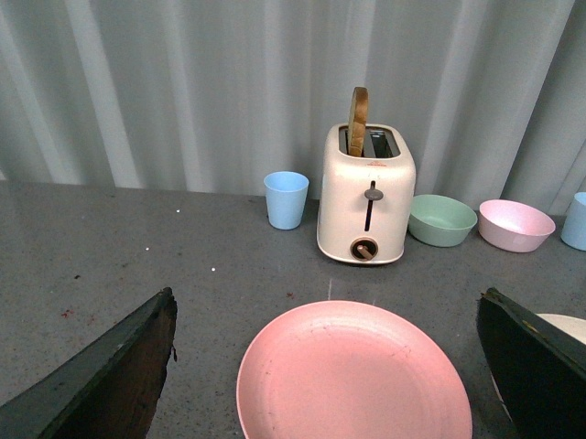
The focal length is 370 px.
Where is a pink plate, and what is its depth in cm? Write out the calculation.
Pixel: (334, 369)
Opposite edges: (240, 369), (454, 369)
Apparent size = 454 - 240 = 214 px
Physical size ≈ 22.3 cm
Distance from the camera = focal length * physical size / apparent size = 370 * 22.3 / 214 = 38.6 cm
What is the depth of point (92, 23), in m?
0.59
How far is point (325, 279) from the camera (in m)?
0.53
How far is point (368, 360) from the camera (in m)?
0.41
